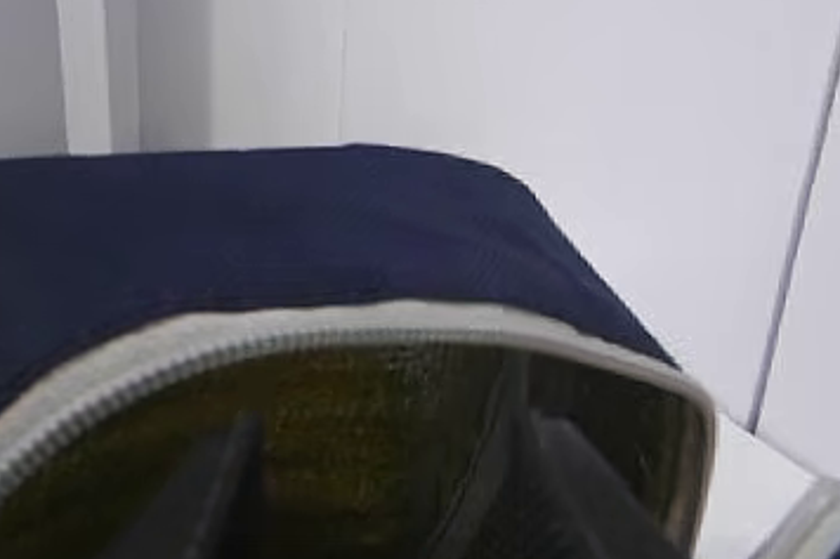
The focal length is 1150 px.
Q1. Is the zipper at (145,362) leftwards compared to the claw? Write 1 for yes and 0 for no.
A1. 1

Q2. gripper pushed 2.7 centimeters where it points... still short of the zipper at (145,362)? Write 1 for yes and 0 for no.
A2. 0

